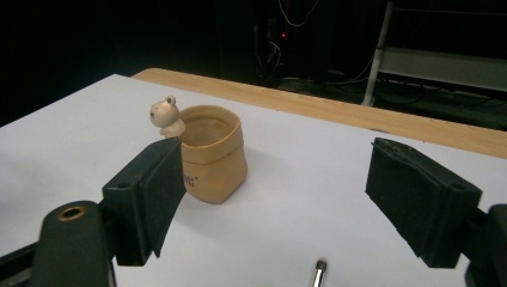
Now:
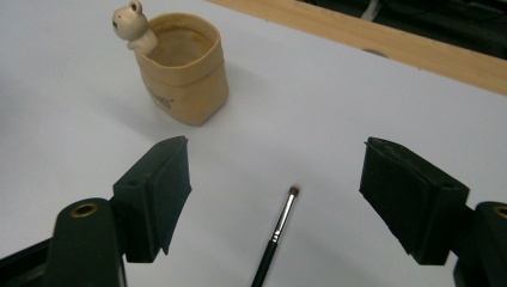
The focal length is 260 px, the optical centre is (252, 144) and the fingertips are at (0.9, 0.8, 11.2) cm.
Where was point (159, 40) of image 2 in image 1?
[187, 126]
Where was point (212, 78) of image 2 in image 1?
[233, 156]
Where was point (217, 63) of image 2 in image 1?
[237, 143]
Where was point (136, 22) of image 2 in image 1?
[170, 112]
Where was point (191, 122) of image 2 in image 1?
[213, 200]
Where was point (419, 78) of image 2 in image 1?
[425, 149]
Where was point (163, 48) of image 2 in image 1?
[189, 134]
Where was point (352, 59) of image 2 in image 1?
[357, 136]
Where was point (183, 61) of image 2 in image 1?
[207, 143]
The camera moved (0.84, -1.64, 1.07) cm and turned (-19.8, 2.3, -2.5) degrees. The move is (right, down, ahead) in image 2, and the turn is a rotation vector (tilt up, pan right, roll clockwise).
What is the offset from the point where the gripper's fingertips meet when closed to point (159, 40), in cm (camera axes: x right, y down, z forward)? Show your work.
In image 1: (187, 126)
Lens distortion: small, but the parallax is too slight for a reliable depth
Depth ~ 23.9 cm
Right of the camera = (x - centre x) * depth / focal length = (159 - 252) * 23.9 / 260 = -8.5 cm
Down from the camera = (y - centre y) * depth / focal length = (40 - 144) * 23.9 / 260 = -9.6 cm
From the fingertips = (right, down, depth) - fingertips = (-8.5, -9.6, 23.9) - (0.9, 0.8, 11.2) = (-9.4, -10.4, 12.7) cm
Between the fingers? no
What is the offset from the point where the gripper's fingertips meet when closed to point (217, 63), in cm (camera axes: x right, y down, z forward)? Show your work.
In image 1: (237, 143)
Lens distortion: small
Corrected for the turn = (237, 143) rotated by (19.8, -2.3, 2.5) degrees = (227, 48)
Parallax in y = 48 - 63 = -15 px
Pixels from centre = 48 - 144 = -96 px
Depth = (focal length * move down - pixels from centre * move ahead) / parallax = (260 * (-1.64) - (-96) * 1.07) / (-15) = (-426.4 - (-102.72)) / (-15) = -323.68 / (-15) = 21.6 cm
Right of the camera = (x - centre x) * depth / focal length = (217 - 252) * 21.6 / 260 = -2.9 cm
Down from the camera = (y - centre y) * depth / focal length = (63 - 144) * 21.6 / 260 = -6.7 cm
From the fingertips = (right, down, depth) - fingertips = (-2.9, -6.7, 21.6) - (0.9, 0.8, 11.2) = (-3.8, -7.5, 10.4) cm
Between the fingers? no
